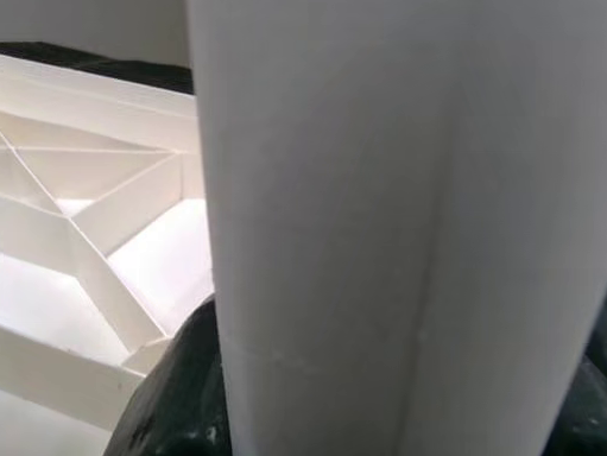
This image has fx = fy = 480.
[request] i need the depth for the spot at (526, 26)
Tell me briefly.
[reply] In this image, the depth of the spot at (526, 26) is roughly 4 cm.
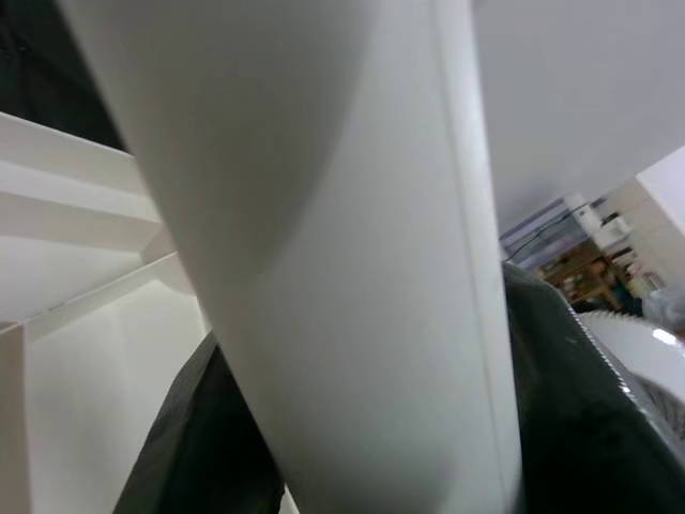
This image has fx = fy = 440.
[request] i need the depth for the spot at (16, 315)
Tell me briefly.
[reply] In this image, the depth of the spot at (16, 315) is roughly 19 cm.
